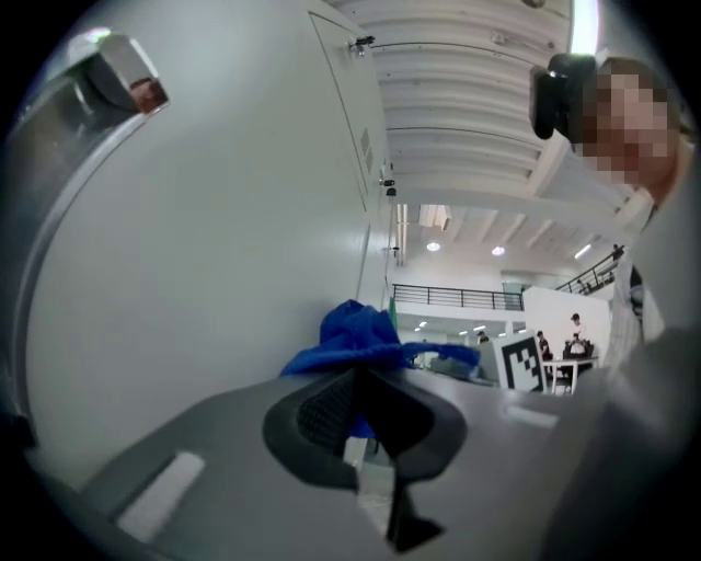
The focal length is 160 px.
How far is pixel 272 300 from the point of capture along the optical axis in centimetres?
8.3

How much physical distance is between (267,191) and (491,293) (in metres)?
7.21

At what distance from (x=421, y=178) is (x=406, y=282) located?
205.53 inches

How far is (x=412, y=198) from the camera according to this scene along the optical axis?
1.58m

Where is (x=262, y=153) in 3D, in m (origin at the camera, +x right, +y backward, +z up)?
(-0.044, -0.063, 0.062)

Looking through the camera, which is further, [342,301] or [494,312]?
[494,312]

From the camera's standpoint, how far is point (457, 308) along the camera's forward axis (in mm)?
5556

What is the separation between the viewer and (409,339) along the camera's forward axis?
21.915 feet

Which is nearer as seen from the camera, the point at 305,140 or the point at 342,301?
the point at 305,140

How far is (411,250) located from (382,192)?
20.700 feet

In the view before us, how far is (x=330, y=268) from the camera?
14.8cm

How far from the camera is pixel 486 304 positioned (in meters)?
5.11

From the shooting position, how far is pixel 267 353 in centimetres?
8.0

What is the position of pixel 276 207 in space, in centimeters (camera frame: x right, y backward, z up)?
(-4.1, -7.9, 3.9)

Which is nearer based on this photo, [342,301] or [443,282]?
[342,301]

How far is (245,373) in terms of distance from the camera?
65 millimetres
